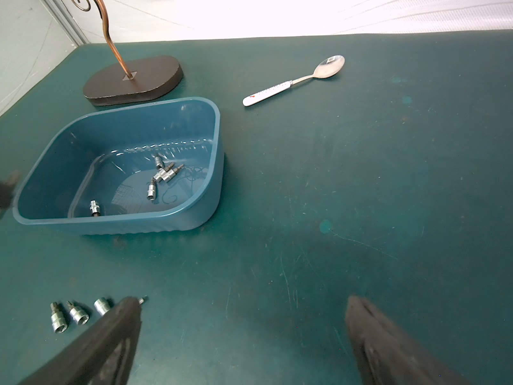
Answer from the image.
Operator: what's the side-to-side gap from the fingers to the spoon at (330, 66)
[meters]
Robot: From here, 0.156 meters to the right.
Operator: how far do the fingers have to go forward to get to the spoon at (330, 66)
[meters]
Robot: 0.366 meters forward.
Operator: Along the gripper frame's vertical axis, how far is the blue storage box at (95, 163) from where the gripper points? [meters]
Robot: It's 0.034 meters down in the gripper's frame.
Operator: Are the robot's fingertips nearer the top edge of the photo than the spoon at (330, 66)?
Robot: No.
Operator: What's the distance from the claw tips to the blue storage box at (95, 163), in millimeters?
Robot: My estimate: 361 millimeters.
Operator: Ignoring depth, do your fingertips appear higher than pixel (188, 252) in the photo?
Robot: No.
